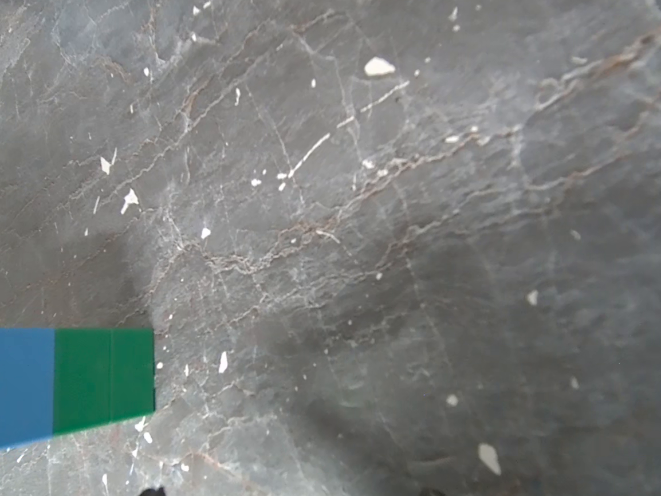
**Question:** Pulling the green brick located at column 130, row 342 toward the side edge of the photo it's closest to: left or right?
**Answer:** Left.

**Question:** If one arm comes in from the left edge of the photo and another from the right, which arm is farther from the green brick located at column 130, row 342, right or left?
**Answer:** Right.

